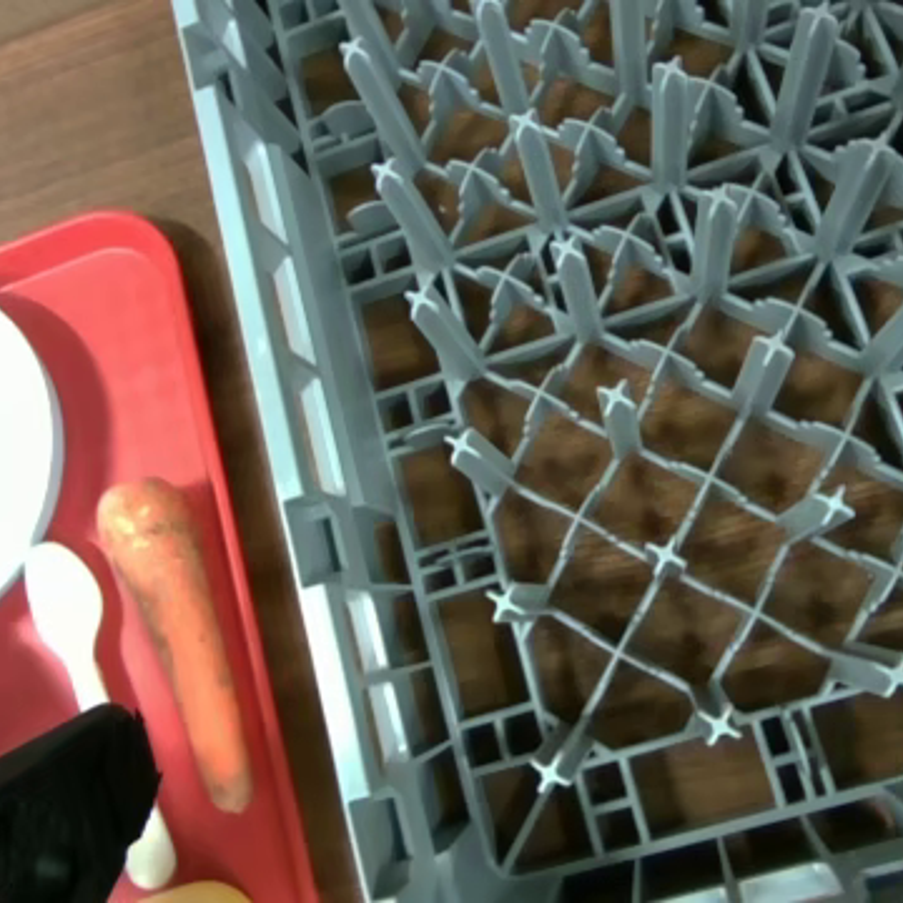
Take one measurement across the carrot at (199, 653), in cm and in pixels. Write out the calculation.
Physical size ~ 13.0 cm
Edges: (128, 486), (249, 769)
Size in the image = sqrt((249 - 128)**2 + (769 - 486)**2) = 308 px
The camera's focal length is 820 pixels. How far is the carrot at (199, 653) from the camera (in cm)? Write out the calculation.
Distance from the camera = focal length * physical size / size in the image = 820 * 13.0 / 308 = 34.6 cm
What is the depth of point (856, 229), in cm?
31.4
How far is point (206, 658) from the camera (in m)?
0.34
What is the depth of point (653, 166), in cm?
33.8
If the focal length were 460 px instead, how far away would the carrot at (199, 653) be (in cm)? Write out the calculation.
Distance from the camera = focal length * physical size / size in the image = 460 * 13.0 / 308 = 19.4 cm
